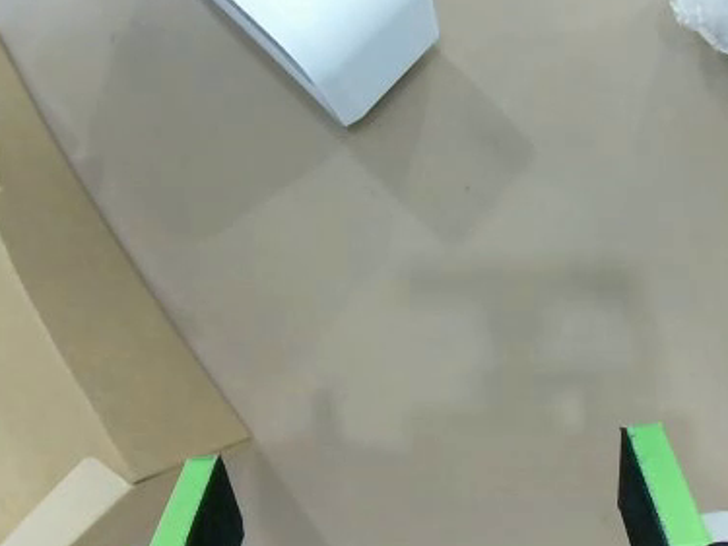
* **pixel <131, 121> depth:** 28.5 centimetres
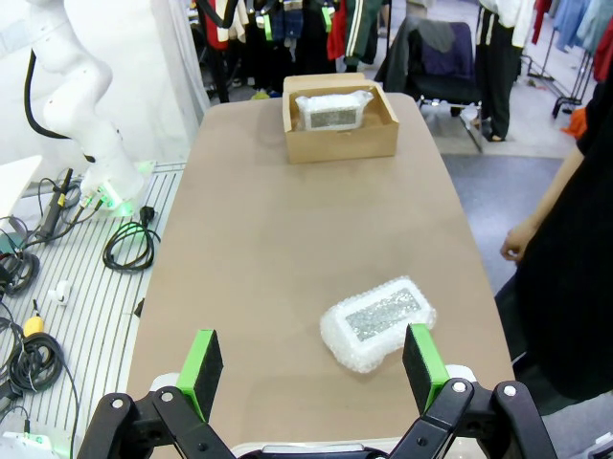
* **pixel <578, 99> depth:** 241.4 centimetres
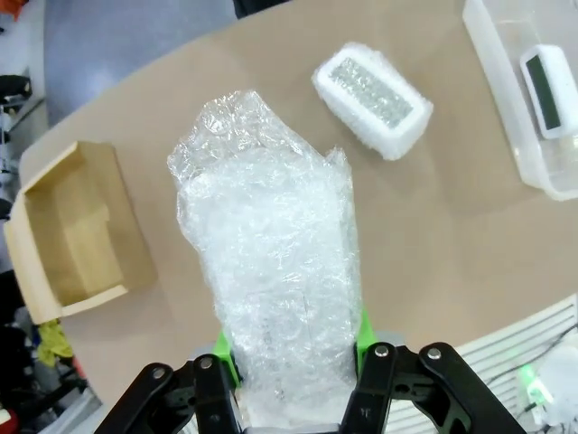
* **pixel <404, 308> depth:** 45.4 centimetres
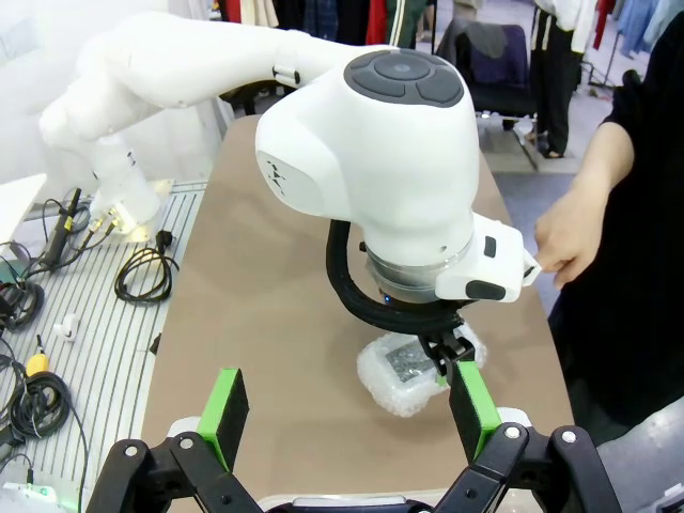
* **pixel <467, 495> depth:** 7.3 centimetres
